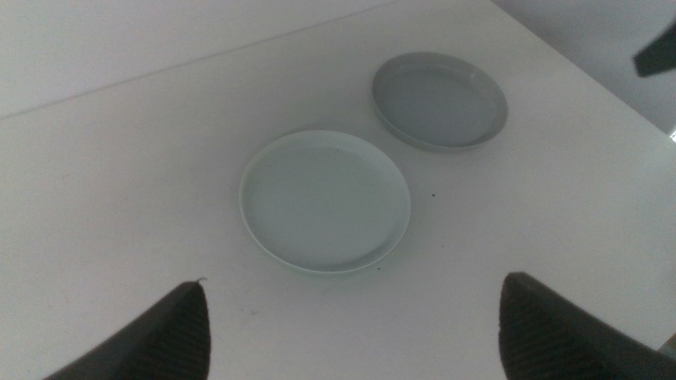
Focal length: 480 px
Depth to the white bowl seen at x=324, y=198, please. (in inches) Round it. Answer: Roughly 21 inches
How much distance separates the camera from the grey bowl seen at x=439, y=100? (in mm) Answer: Roughly 658 millimetres
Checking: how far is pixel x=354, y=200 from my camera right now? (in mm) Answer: Roughly 542 millimetres
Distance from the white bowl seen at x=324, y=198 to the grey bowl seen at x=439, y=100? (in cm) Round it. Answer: Roughly 24 centimetres
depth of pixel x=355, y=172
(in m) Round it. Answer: Roughly 0.57 metres
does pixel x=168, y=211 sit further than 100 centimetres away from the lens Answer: No
